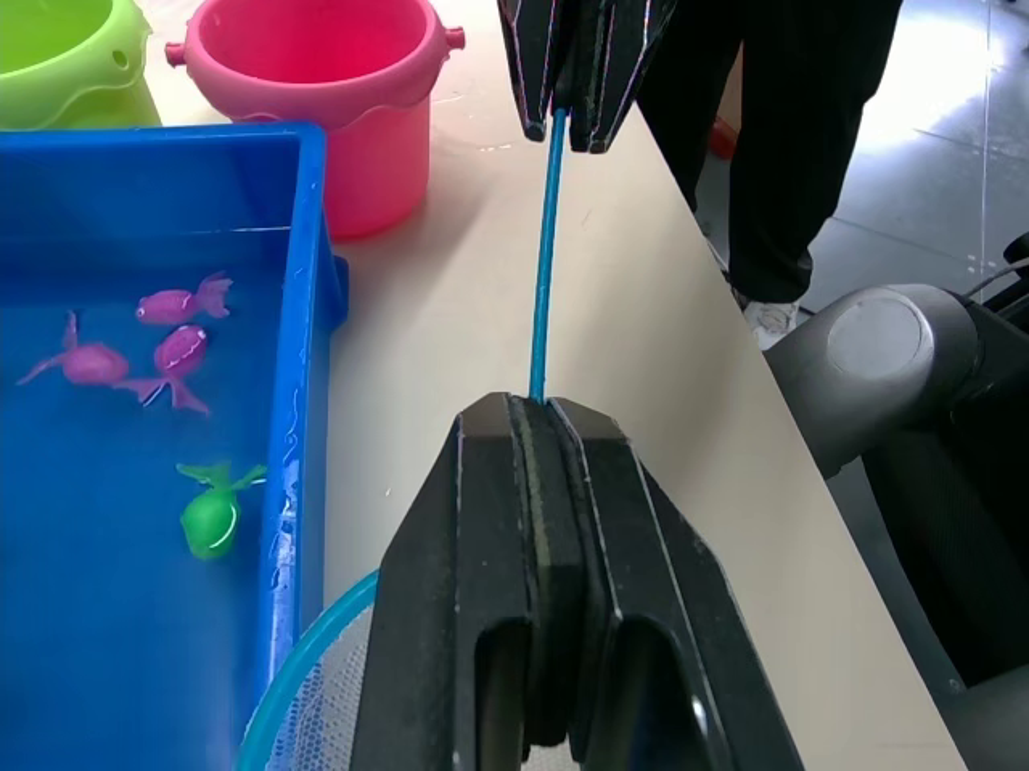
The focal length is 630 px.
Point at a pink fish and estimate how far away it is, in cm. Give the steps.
Pixel: (172, 305)
Edges: (137, 308), (223, 294)
Size in pixels = sqrt((223 - 137)**2 + (308 - 294)**2) = 87 px
Real size ~ 3.5 cm
Depth = focal length * real size / size in pixels = 630 * 3.5 / 87 = 25.3 cm
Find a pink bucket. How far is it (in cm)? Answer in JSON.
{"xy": [245, 52], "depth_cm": 29.9}
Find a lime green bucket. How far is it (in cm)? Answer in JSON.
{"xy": [73, 55], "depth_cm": 25.3}
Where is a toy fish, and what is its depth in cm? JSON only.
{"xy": [209, 521], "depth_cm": 21.2}
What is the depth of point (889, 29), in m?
0.751
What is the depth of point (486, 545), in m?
0.060
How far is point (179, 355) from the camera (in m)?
0.255
